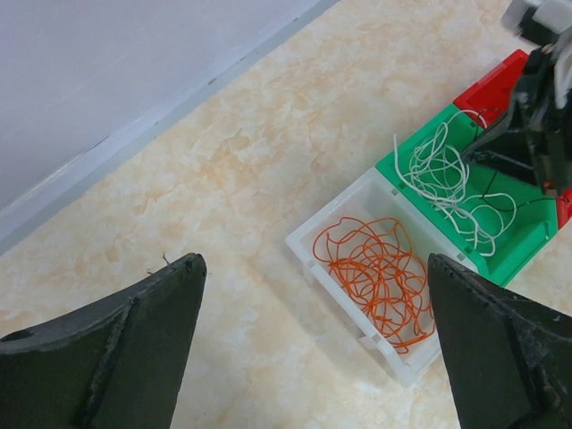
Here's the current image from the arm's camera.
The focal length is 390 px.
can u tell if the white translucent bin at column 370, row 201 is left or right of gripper right
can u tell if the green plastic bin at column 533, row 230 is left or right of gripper right
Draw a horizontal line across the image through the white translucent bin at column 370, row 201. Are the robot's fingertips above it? no
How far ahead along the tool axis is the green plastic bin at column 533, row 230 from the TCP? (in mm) 170mm
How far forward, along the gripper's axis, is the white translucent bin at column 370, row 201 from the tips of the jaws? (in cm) 19.3cm
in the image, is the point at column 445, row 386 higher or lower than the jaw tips lower
